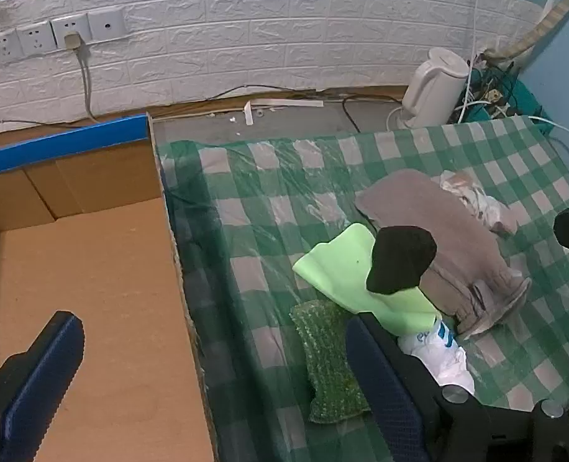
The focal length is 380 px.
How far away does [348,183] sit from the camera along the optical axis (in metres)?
0.428

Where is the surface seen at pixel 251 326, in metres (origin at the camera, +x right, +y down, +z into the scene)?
(-0.026, 0.079, 0.306)

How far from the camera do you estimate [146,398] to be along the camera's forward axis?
275mm

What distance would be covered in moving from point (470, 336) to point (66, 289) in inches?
16.04

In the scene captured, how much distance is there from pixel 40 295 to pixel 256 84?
2.669ft

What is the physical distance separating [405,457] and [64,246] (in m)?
0.361

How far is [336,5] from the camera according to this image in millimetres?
807

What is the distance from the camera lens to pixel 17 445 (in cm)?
5.6

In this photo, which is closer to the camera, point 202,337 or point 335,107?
point 202,337

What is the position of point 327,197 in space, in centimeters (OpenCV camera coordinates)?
(4.7, -3.6, 41.0)

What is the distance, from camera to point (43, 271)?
31.6 cm

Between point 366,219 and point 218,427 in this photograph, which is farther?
point 366,219

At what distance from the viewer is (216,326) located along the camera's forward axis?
1.015ft

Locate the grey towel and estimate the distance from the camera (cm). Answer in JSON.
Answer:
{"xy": [445, 253], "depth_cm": 35.8}

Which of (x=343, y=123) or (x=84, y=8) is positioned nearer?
(x=84, y=8)

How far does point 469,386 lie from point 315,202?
0.797 ft

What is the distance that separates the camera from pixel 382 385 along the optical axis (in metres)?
0.089

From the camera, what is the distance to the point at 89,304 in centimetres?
30.9

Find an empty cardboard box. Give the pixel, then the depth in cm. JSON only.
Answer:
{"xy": [91, 308], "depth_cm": 30.7}
